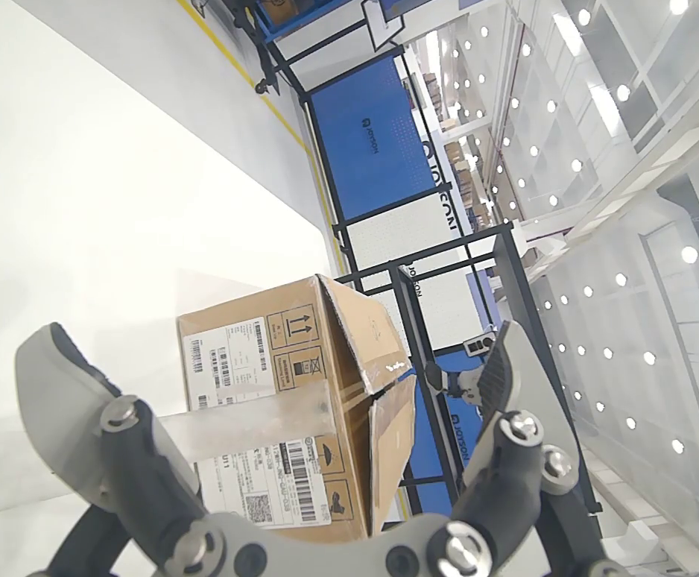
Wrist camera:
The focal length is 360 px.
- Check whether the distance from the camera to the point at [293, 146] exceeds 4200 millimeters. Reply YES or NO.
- NO
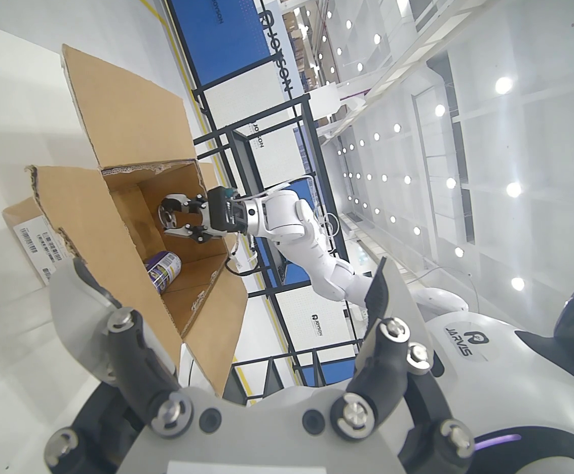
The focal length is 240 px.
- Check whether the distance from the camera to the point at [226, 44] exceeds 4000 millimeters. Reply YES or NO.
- NO
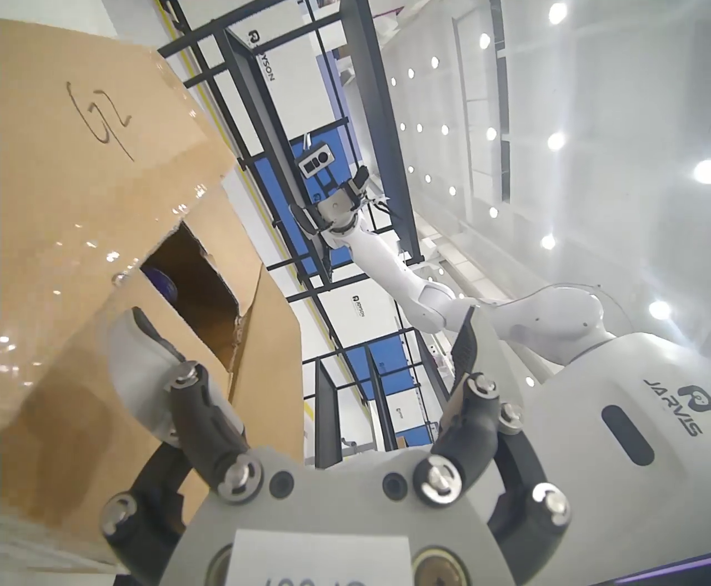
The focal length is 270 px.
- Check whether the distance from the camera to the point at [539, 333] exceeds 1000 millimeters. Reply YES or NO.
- NO
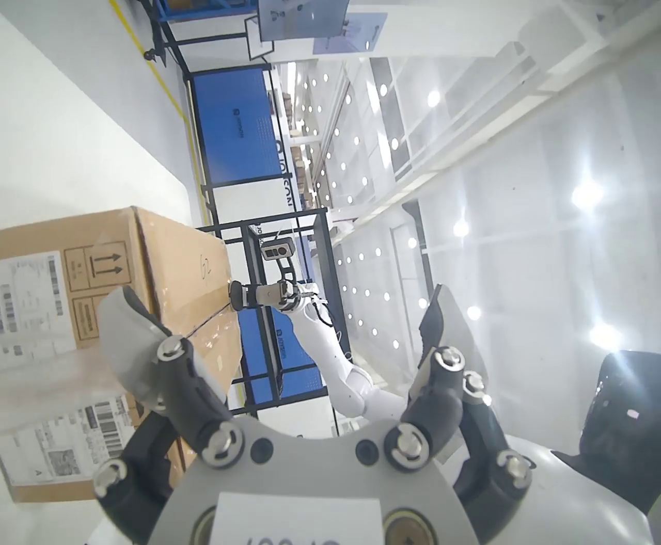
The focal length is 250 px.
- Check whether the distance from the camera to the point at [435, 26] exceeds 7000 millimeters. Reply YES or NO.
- NO
